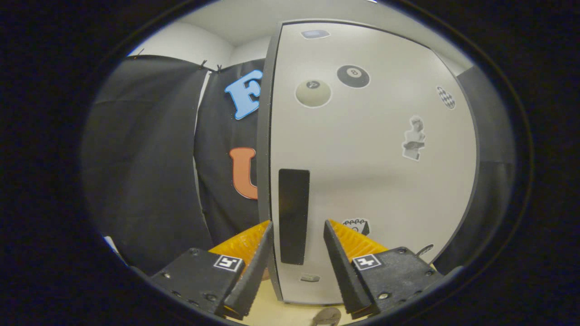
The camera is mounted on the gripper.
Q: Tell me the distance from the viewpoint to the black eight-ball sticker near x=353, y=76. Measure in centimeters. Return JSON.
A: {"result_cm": 17.1}
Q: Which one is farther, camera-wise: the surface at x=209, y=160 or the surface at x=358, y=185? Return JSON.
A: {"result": "surface at x=209, y=160"}
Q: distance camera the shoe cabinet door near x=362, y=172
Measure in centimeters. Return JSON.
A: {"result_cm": 18.0}
